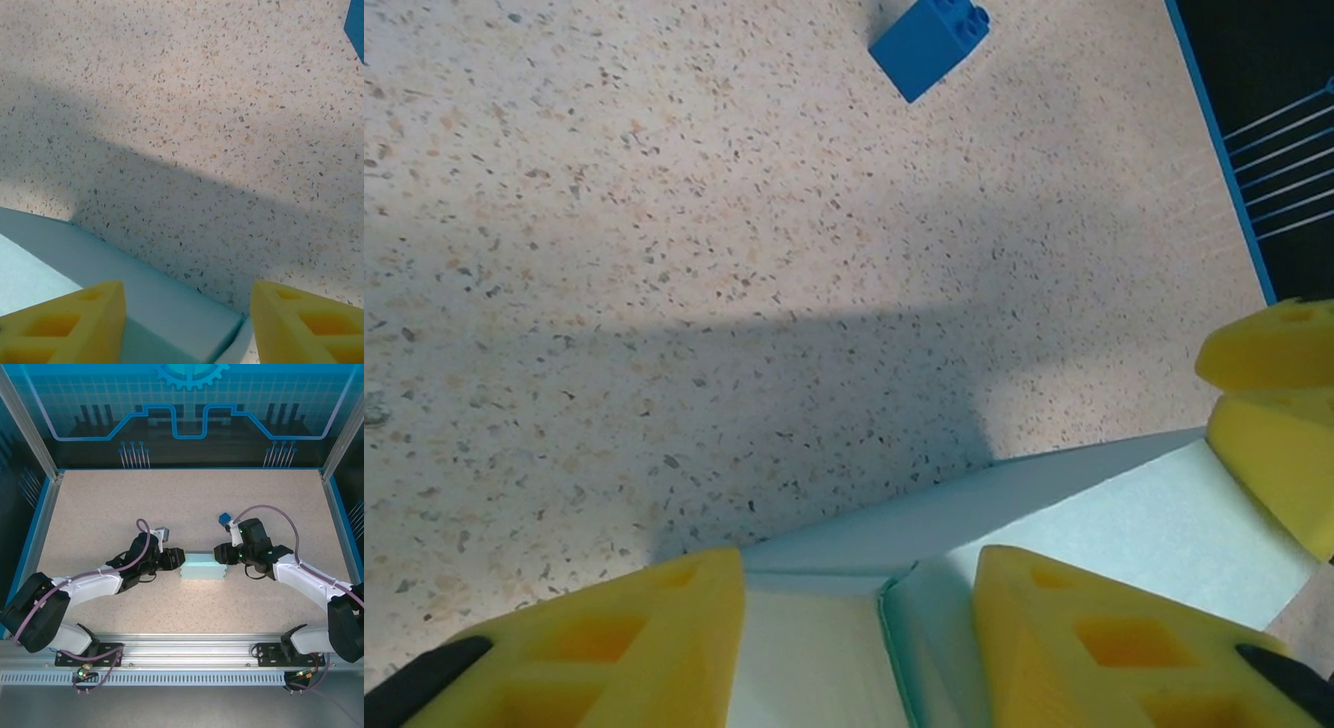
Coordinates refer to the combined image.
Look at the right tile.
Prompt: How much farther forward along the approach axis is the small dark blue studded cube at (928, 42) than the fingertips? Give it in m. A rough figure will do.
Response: ~0.23 metres

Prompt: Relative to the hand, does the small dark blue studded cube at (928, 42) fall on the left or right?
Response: Right

